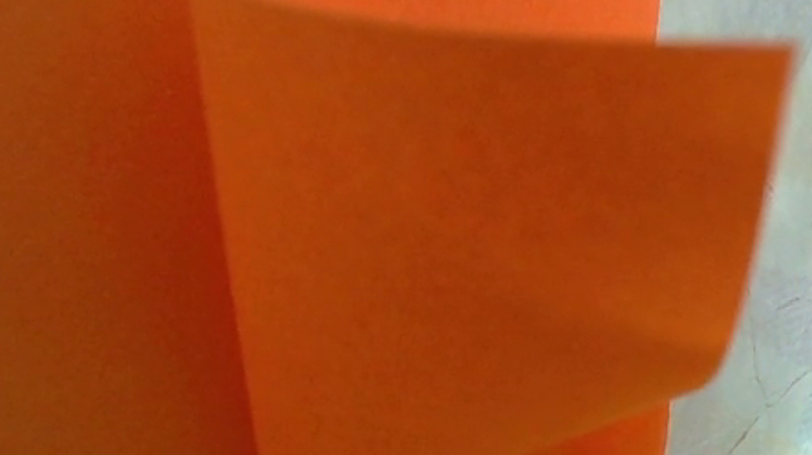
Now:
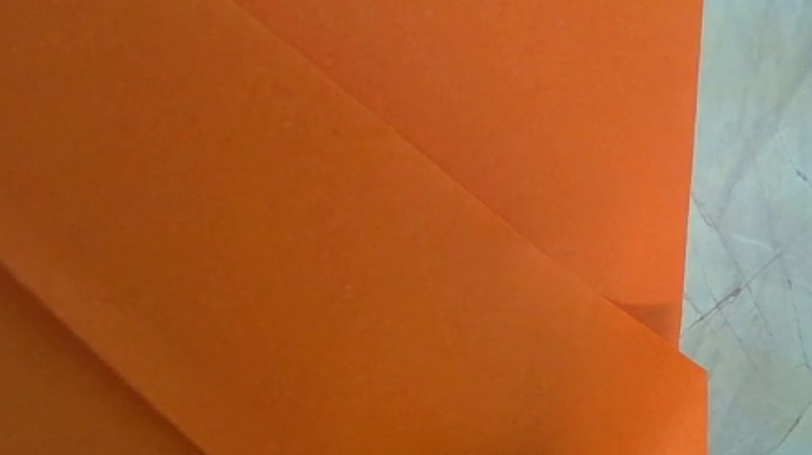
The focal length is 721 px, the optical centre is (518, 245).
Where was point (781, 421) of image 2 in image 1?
[729, 433]
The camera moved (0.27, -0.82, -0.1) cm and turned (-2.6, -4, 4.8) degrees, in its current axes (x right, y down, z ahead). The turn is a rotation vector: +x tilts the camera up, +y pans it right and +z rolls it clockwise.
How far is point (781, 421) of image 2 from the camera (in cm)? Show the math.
Match in image 1: (729, 433)
Lens distortion: small
Without the rotation = (729, 433) rotated by (2.6, 4, -4.8) degrees = (796, 382)
Disparity in y = 382 - 421 = -39 px
Pixels from centre = 382 - 245 = 137 px
Depth = (focal length * move down - pixels from centre * move ahead) / disparity = (721 * (-0.82) - 137 * (-0.1)) / (-39) = (-591.22 - (-13.7)) / (-39) = -577.52 / (-39) = 14.8 cm
